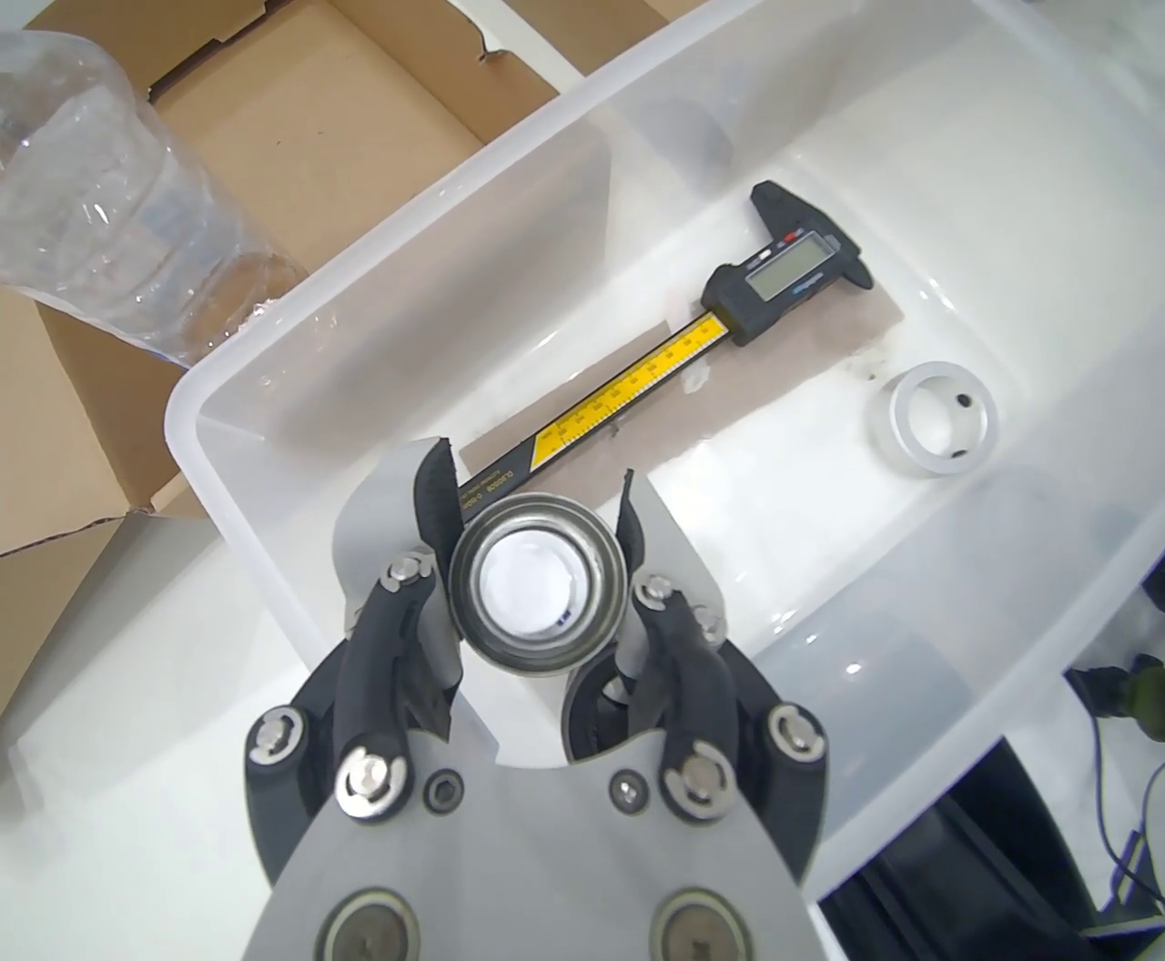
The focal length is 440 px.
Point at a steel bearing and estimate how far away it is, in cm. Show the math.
Position in the image: (547, 651)
Opposite edges: (539, 493), (539, 674)
Size in the image = 674 - 493 = 181 px
Actual size ~ 4.4 cm
Depth = focal length * actual size / size in the image = 440 * 4.4 / 181 = 10.7 cm
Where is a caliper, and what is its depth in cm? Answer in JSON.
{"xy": [639, 371], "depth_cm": 19.7}
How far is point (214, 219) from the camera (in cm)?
13.3
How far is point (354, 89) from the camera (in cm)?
24.0
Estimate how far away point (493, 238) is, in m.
0.140
